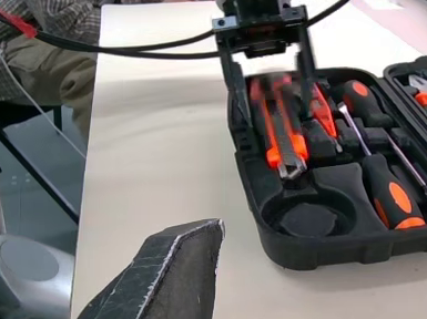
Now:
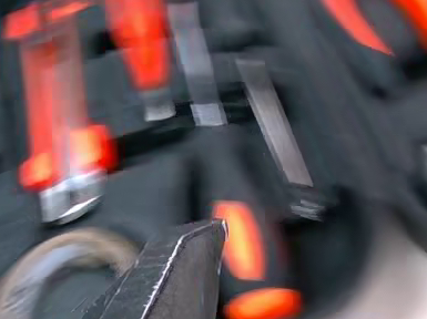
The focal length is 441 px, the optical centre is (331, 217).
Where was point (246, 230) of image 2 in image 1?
[401, 193]
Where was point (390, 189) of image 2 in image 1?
out of view
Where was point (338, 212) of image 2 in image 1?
out of view
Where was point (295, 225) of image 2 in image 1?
[423, 204]
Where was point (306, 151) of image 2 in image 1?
out of view
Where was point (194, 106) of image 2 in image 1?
[362, 148]
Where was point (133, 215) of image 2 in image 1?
[339, 184]
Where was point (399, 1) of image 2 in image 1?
out of view
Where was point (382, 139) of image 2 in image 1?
out of view
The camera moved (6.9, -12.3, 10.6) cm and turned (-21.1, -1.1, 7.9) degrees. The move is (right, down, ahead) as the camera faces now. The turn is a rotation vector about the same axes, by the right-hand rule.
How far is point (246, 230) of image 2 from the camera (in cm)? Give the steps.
Match in image 1: (401, 193)
Lens distortion: small
Corrected for the turn = (401, 193) rotated by (21.1, 1.1, -7.9) degrees = (401, 7)
Shift in y = 7 - 230 = -223 px
Pixels from centre = 7 - 217 = -210 px
Depth = (focal length * move down - pixels from centre * move ahead) / shift = (441 * (-12.3) - (-210) * 10.6) / (-223) = (-5424.3 - (-2226)) / (-223) = -3198.3 / (-223) = 14.3 cm
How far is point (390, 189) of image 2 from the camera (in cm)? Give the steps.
Match in image 1: out of view, so can't triangulate
Estimated depth ~ 14.7 cm
